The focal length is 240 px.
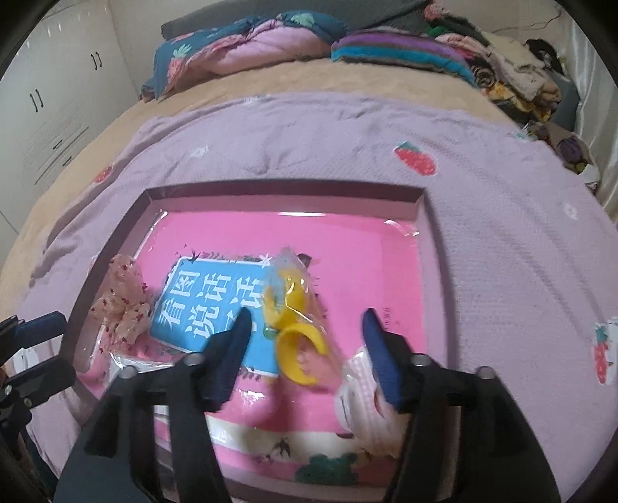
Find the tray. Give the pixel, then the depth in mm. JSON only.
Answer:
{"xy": [286, 192], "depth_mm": 210}

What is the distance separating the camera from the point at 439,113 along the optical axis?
1.134 feet

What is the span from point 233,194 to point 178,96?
999 mm

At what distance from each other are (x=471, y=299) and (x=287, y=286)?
0.138 m

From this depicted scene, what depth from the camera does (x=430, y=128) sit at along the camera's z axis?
0.305 m

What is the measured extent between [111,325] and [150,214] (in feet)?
0.482

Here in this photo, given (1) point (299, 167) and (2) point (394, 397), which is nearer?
(2) point (394, 397)

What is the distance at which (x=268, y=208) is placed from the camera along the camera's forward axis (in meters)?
0.223

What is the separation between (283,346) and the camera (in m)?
0.134

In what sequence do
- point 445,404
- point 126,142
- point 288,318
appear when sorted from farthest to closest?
point 126,142
point 288,318
point 445,404

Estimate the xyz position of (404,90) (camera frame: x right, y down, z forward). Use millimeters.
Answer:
(251, -420, 463)

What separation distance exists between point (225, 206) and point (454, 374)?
0.768 feet

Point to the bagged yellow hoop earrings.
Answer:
[291, 318]

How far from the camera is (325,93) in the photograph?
421 millimetres

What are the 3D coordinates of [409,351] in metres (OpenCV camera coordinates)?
(0.040, 0.037, 0.080)

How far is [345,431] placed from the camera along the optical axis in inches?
4.47

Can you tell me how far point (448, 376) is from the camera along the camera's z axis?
65mm

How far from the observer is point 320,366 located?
0.137 metres

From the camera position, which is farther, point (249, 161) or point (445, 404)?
point (249, 161)
